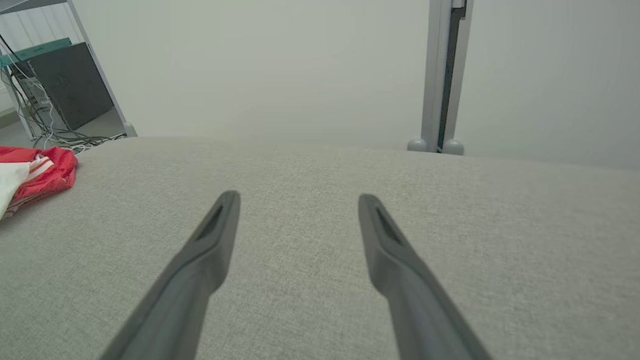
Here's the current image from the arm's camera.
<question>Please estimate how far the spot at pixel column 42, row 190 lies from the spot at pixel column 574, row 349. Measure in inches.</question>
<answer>21.4 inches</answer>
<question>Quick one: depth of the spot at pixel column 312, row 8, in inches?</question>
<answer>23.6 inches</answer>
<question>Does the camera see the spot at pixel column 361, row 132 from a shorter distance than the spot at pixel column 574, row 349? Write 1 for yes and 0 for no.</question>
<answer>0</answer>
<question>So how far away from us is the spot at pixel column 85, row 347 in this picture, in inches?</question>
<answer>7.5 inches</answer>
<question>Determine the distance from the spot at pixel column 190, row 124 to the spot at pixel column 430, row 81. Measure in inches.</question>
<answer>27.3 inches</answer>
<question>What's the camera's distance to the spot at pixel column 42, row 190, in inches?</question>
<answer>14.2 inches</answer>
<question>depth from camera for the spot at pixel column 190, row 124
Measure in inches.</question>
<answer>36.0 inches</answer>
